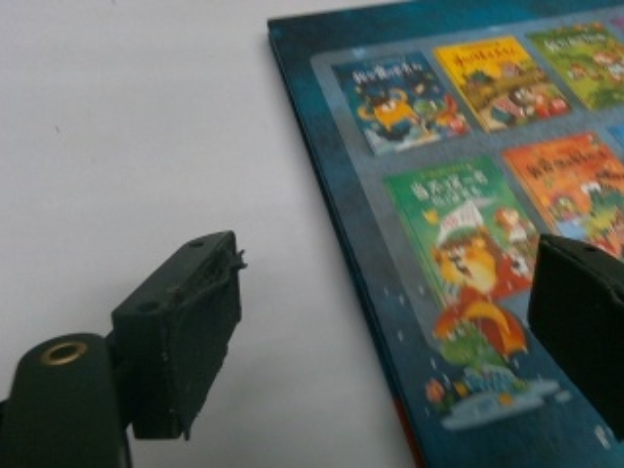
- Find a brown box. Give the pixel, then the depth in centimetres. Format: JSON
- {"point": null, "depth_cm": null}
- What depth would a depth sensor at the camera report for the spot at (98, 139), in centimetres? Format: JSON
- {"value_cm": 15.0}
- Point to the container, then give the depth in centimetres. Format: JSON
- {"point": null, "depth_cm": null}
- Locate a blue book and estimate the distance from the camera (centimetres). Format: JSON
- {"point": [537, 186], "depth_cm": 14.9}
